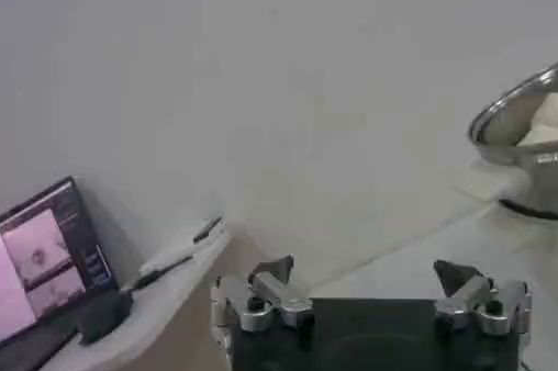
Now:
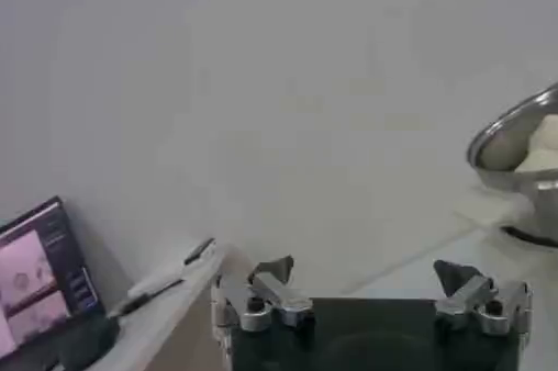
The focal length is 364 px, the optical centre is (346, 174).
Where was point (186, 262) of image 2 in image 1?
[195, 240]
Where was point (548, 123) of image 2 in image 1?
[551, 100]
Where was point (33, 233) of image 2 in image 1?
[48, 212]
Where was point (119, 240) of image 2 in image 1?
[129, 219]
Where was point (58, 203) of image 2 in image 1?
[71, 183]
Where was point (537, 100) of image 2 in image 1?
[540, 79]
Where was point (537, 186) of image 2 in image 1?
[537, 159]
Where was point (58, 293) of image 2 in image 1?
[74, 269]
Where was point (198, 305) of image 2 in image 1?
[207, 282]
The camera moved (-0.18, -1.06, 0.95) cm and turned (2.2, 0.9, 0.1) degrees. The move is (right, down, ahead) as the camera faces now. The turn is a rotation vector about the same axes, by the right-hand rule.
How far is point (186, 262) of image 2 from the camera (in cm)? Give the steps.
Same point in image 1: (195, 240)
Lens distortion: small
Corrected for the turn = (195, 240) rotated by (-2.2, -0.9, -0.1) degrees = (187, 255)
Shift in y = 255 − 262 = -7 px, too small to triangulate
Estimated depth ≈ 64.9 cm
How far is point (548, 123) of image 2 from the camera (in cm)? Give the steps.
Same point in image 1: (551, 100)
Lens distortion: small
Corrected for the turn = (551, 100) rotated by (-2.2, -0.9, -0.1) degrees = (542, 115)
Shift in y = 115 − 123 = -8 px, too small to triangulate
Estimated depth ≈ 43.9 cm
